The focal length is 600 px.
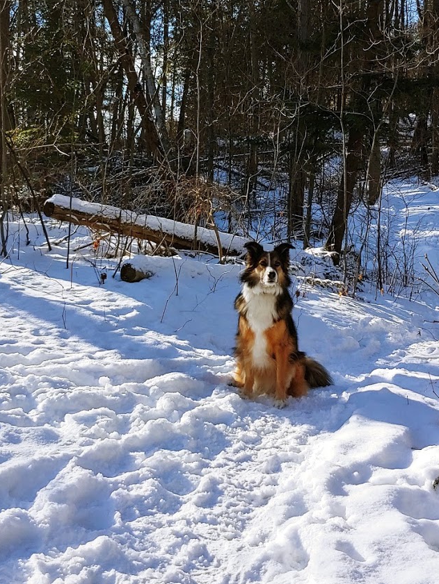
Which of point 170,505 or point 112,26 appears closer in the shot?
point 170,505

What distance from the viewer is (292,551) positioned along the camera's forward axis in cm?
290

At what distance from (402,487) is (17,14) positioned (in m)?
10.4

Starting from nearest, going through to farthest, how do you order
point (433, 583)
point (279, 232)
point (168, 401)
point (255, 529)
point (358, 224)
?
point (433, 583)
point (255, 529)
point (168, 401)
point (279, 232)
point (358, 224)

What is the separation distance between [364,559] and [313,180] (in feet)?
36.7

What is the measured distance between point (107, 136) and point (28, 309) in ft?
45.8

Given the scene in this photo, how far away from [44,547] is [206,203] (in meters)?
6.35

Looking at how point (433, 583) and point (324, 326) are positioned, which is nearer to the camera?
point (433, 583)

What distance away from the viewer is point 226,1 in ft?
52.9

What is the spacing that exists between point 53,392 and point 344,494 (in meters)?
2.10

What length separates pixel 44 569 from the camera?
2.62 metres

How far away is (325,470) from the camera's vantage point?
141 inches

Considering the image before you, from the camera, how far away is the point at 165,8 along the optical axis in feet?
57.2

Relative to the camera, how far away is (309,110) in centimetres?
1082

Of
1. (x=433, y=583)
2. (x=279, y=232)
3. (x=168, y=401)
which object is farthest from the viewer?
(x=279, y=232)

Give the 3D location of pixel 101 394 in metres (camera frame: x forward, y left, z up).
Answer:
(4.37, 0.84, -0.72)

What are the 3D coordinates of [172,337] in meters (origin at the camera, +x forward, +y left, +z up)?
(6.01, 0.47, -0.44)

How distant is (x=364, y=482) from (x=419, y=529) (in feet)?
1.79

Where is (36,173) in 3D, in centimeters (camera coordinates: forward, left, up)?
(1014, 311, 204)

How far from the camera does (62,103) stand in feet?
49.5

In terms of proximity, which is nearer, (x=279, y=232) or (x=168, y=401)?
(x=168, y=401)

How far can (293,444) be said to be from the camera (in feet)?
13.7

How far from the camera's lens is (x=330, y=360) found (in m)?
6.37
